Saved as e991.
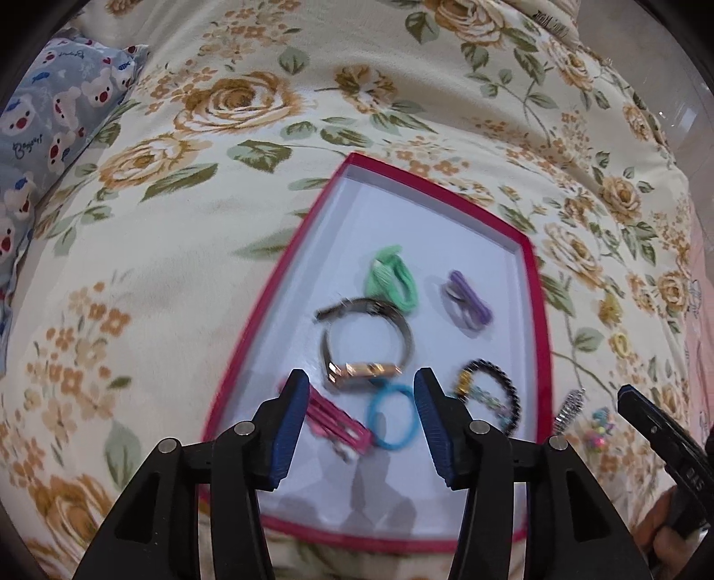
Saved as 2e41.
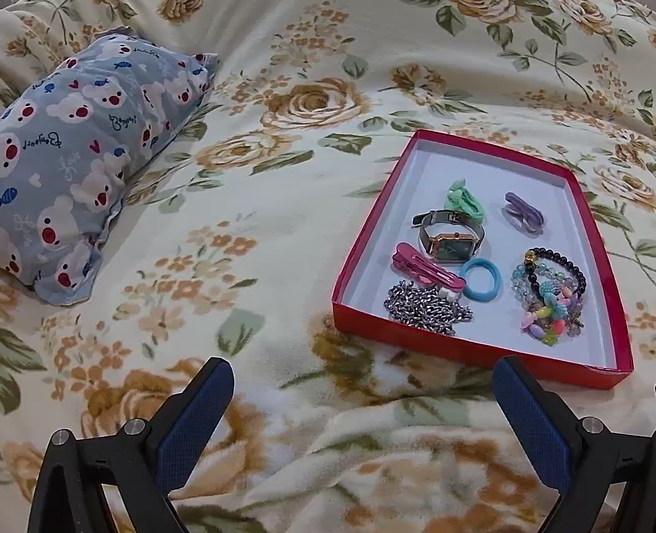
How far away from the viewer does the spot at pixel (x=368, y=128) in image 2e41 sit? Roughly 46 centimeters
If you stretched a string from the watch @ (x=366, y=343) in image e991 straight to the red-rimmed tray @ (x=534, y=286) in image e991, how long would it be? Roughly 18 centimeters
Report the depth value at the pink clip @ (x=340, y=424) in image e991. Roughly 14 centimeters
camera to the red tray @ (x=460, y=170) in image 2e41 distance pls Roughly 34 centimeters
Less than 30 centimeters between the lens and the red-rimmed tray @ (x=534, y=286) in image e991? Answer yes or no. Yes
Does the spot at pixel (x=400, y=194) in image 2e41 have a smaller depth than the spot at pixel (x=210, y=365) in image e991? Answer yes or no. No
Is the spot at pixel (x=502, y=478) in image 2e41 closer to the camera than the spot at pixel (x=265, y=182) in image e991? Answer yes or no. Yes
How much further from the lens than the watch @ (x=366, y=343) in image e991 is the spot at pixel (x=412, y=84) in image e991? Roughly 15 centimeters
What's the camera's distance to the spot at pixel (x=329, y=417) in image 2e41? Roughly 19 centimeters
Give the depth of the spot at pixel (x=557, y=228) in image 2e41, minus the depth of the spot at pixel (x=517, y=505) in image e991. 13 centimeters
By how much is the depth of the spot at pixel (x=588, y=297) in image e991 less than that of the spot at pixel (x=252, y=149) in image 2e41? 18 centimeters
